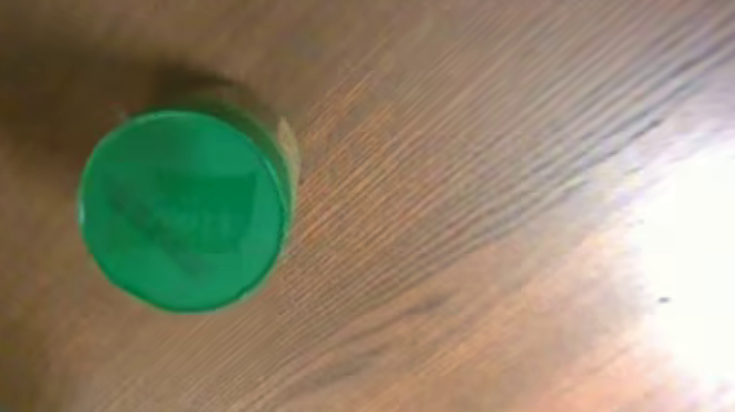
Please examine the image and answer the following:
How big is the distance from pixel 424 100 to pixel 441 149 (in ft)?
0.073

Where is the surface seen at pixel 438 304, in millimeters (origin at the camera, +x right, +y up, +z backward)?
(31, -45, -290)

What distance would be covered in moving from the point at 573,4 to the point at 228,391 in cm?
22.8

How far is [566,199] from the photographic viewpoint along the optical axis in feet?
0.919

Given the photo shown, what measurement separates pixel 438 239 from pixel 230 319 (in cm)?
10.3

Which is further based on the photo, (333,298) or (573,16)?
(333,298)

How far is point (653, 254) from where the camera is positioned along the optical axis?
29.0 cm

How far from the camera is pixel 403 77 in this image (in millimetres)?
261

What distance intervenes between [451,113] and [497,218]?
0.051m

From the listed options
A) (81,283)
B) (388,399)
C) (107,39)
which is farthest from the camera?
(388,399)

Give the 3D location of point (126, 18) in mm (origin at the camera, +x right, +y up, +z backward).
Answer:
(-99, 78, -246)

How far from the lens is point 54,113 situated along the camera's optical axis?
25.3 cm

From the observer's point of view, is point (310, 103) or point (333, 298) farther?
point (333, 298)

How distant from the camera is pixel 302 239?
277 mm

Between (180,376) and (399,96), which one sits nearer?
(399,96)

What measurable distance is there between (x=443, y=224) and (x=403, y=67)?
70mm

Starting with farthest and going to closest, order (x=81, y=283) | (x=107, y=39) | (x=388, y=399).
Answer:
(x=388, y=399)
(x=81, y=283)
(x=107, y=39)

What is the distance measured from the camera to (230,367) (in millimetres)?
292

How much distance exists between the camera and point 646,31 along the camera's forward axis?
0.866ft

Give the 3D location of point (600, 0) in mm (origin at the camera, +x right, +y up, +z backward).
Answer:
(89, 79, -259)

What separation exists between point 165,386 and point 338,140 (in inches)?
5.83

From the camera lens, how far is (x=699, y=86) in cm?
27.2

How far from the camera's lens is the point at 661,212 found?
0.285m
